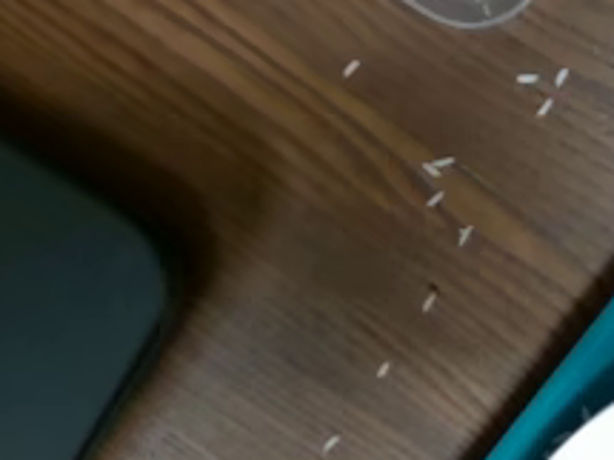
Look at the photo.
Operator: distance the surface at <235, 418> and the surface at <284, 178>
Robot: 7.8 centimeters.
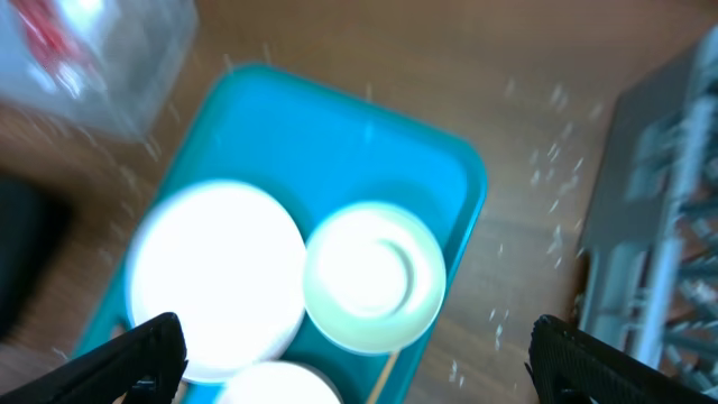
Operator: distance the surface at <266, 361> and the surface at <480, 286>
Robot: 20.5 centimeters.
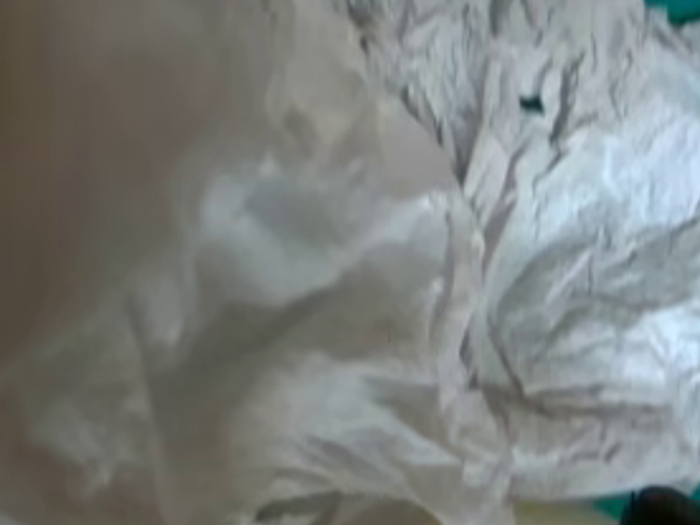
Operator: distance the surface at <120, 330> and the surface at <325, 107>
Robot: 5.0 centimeters.
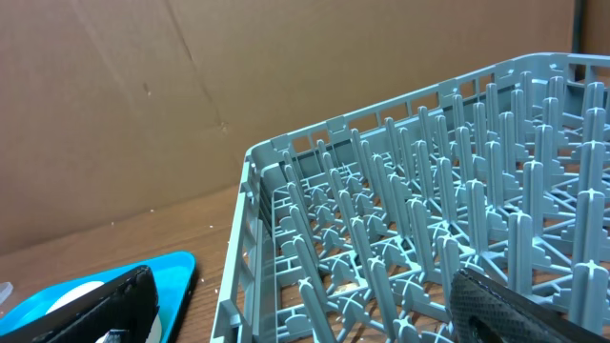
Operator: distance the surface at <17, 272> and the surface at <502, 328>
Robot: 83.0 centimeters.
